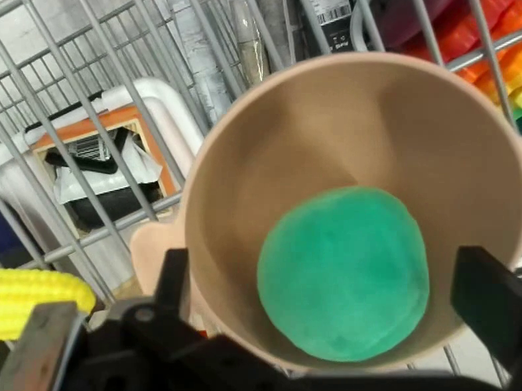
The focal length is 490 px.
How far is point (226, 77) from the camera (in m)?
0.752
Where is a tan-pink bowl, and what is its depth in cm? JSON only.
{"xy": [363, 119], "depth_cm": 18.8}
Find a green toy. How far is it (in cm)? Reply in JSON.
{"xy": [343, 274], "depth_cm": 18.4}
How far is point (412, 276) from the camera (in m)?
0.186
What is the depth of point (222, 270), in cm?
20.8
